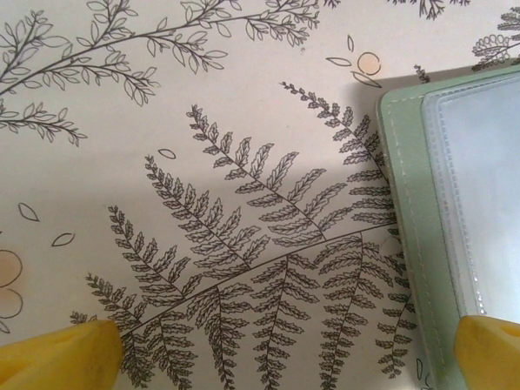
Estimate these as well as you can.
| jaws-to-fern-printed table cover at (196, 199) translation (m; positive means right and up and forward) | [-0.027, 0.030, 0.023] |
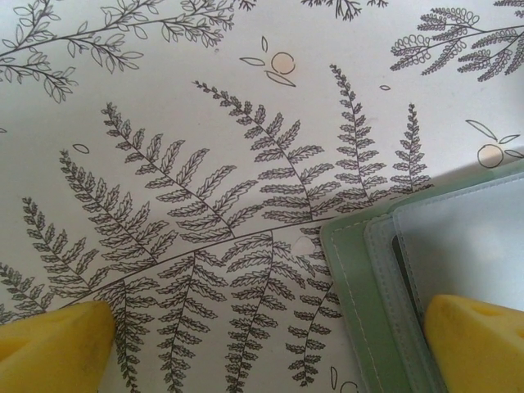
| jaws-to-card holder at (453, 233) translation (m; count right and up and forward as positive) | [0.056, 0.019, 0.014] |
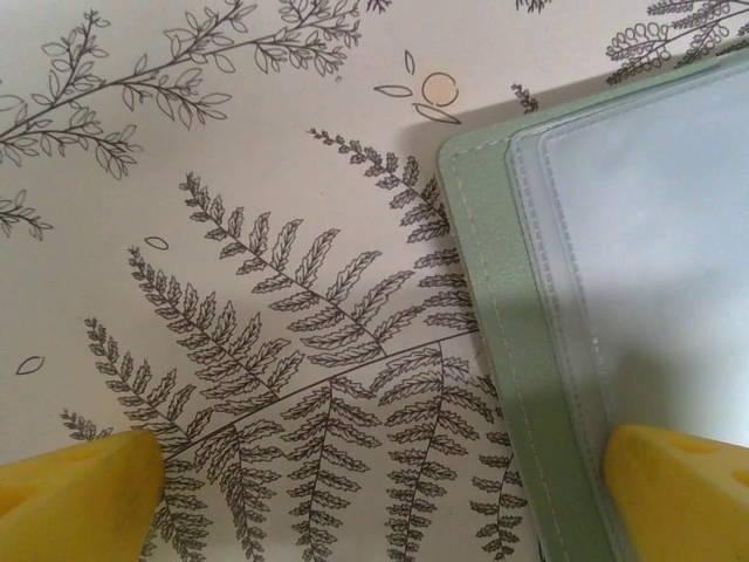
| jaws-to-fern-printed table cover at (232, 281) translation (m; positive means right and up and forward) | [-0.033, 0.029, 0.018] |
